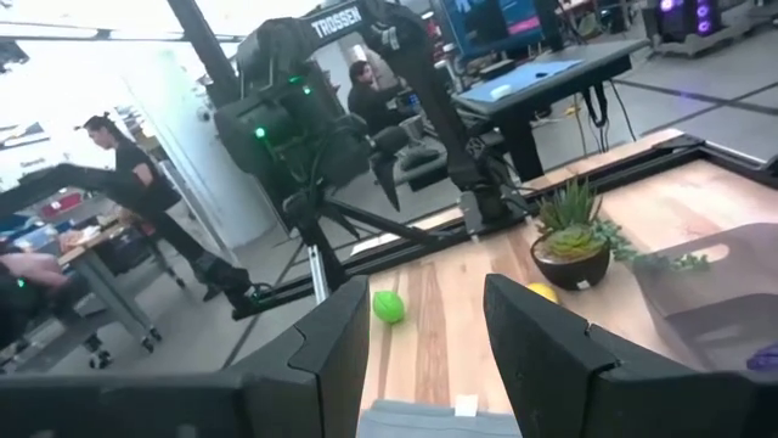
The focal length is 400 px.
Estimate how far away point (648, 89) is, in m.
3.649
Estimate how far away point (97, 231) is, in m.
3.136
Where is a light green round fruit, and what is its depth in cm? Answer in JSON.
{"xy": [387, 302], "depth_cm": 64.4}
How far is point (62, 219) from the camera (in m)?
3.512
